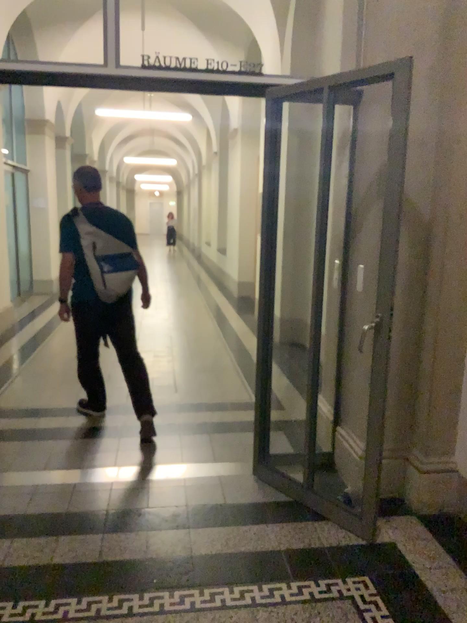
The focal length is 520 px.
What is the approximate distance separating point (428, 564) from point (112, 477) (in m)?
1.68

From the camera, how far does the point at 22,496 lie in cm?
273

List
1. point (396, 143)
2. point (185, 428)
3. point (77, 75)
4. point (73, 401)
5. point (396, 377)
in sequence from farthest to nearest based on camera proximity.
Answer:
point (73, 401), point (185, 428), point (396, 377), point (77, 75), point (396, 143)

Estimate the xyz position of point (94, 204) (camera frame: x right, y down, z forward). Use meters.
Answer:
(-0.91, -0.66, 3.47)

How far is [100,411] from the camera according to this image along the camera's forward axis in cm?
380

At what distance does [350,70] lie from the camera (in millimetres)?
2277

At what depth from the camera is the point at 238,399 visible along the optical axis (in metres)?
4.27

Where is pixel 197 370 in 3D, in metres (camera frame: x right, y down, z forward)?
(-0.33, 0.61, 4.88)

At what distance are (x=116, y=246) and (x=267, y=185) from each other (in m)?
1.13

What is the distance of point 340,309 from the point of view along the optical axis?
304 centimetres

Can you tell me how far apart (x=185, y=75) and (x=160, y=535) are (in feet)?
7.52

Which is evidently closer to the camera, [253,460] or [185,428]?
[253,460]

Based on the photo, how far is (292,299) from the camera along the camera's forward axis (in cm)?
448

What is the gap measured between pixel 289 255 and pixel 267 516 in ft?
8.06

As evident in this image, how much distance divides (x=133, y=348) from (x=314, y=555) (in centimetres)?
181

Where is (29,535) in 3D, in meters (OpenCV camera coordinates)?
(-0.93, 1.06, 2.40)

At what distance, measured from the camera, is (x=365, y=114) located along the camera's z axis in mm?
2688

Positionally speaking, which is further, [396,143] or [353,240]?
[353,240]

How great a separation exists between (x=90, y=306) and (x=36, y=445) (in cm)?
94

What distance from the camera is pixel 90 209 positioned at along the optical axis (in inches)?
135

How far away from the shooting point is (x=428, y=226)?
104 inches

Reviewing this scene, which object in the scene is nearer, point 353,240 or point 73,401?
point 353,240

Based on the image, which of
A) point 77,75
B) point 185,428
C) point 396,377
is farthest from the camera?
point 185,428
